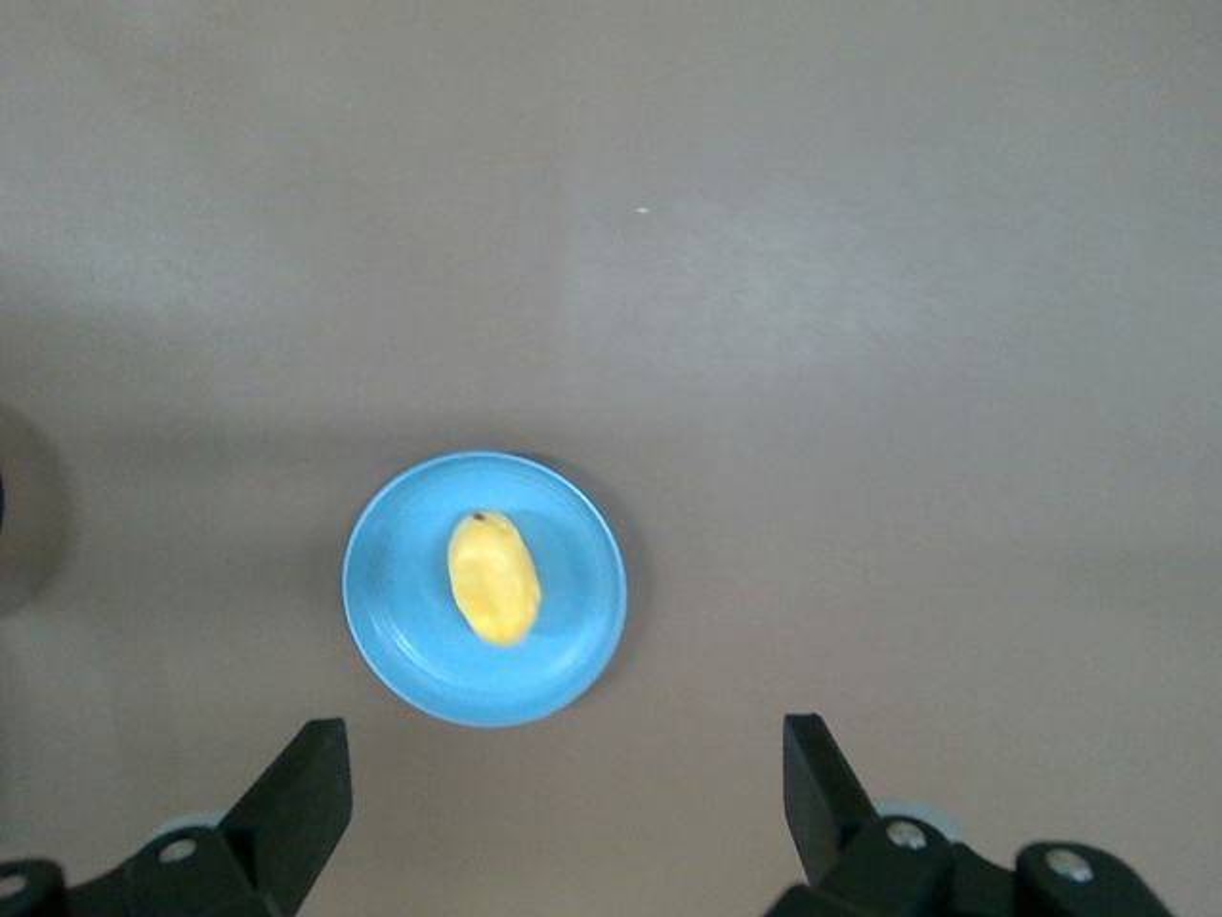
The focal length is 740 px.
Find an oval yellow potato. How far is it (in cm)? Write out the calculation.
Pixel: (493, 581)
Edge pixels: (473, 515), (513, 643)
Apparent size = √((513 − 473)² + (643 − 515)²) = 134 px
Actual size ≈ 8.7 cm
Depth = focal length × actual size / apparent size = 740 × 8.7 / 134 = 48.0 cm
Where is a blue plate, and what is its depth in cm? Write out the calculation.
Pixel: (413, 635)
Edge pixels: (344, 589), (625, 589)
Apparent size = 625 − 344 = 281 px
Actual size ≈ 19.5 cm
Depth = focal length × actual size / apparent size = 740 × 19.5 / 281 = 51.4 cm
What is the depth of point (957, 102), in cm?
48.0
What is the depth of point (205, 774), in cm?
55.8
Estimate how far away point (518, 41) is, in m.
0.481
